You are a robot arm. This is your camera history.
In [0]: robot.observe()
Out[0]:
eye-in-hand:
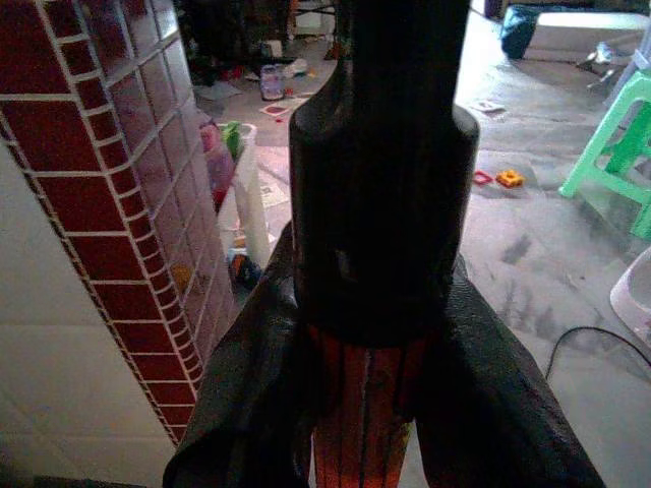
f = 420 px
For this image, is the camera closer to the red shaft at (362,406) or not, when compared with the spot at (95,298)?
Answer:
yes
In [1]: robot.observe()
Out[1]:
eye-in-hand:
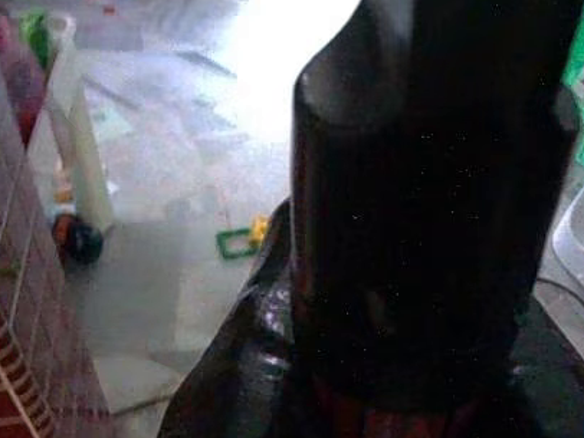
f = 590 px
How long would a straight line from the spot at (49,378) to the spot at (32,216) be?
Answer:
approximately 13.9 cm
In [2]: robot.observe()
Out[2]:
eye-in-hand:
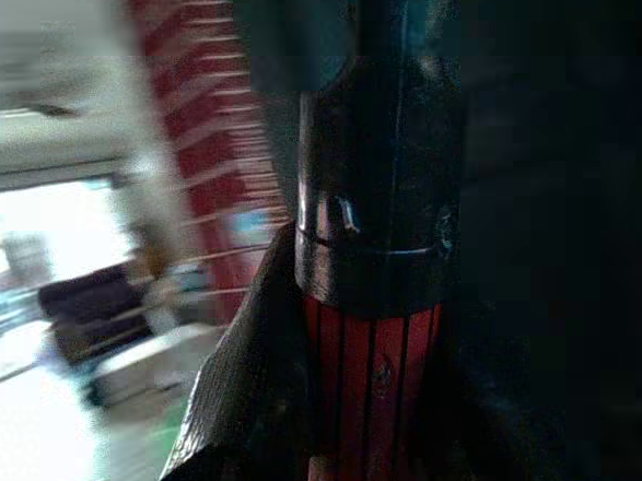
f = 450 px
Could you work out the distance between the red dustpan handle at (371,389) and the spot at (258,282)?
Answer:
approximately 2.4 cm
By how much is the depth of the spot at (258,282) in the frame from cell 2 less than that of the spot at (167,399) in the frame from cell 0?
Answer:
38.1 cm
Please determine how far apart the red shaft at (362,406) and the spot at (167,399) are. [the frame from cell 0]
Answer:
approximately 44.5 cm
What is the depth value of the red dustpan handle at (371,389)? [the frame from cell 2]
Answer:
approximately 6.3 cm
